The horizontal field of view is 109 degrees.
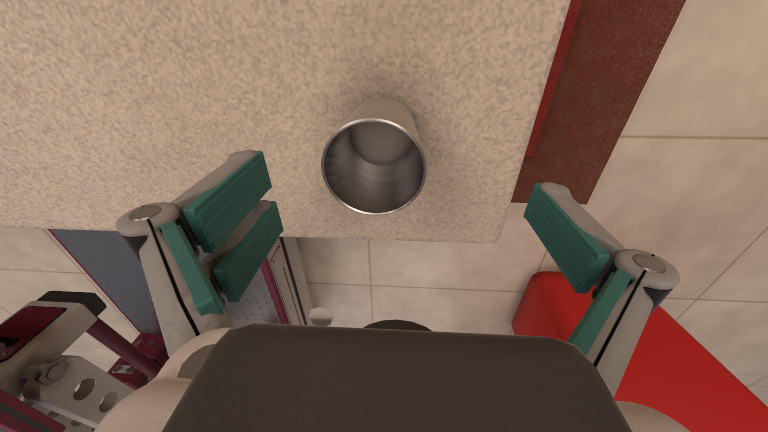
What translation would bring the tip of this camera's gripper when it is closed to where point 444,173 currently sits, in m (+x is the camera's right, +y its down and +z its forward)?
(0.052, -0.032, 0.136)

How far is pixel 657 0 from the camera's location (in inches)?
21.38

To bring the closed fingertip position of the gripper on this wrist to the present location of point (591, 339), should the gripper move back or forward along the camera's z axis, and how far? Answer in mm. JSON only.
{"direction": "back", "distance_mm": 70}

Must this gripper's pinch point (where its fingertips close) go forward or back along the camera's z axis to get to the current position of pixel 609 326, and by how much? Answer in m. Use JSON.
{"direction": "back", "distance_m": 0.067}

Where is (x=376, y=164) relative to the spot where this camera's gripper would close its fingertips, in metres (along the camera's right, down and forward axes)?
(-0.014, -0.039, 0.125)

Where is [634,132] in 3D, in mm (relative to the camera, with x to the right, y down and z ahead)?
(626, -209, 693)

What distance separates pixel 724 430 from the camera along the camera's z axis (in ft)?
1.869

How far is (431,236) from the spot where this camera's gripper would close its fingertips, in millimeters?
190

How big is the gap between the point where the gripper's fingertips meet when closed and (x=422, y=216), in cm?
17.0

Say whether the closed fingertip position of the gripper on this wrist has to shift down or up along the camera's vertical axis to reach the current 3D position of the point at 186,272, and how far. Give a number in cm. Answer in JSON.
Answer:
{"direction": "down", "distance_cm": 2.2}

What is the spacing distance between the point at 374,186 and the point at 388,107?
0.207 feet

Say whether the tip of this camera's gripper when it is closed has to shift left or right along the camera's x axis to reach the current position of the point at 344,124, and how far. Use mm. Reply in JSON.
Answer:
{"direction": "left", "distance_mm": 31}

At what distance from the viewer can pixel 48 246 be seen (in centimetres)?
106.7

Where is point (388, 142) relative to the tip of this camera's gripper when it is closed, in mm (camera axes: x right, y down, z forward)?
(-3, -56, 112)

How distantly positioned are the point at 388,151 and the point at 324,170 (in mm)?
82

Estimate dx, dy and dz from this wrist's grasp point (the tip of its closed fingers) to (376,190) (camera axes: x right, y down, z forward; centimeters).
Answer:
(-1.3, -1.1, 9.3)

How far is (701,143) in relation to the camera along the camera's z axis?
0.698m

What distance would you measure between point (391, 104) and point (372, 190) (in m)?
0.067

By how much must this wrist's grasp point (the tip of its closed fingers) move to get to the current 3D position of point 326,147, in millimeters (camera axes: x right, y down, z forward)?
(-43, -34, 43)

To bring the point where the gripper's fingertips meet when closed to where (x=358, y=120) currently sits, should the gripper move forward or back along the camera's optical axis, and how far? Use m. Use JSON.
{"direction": "forward", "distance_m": 0.032}
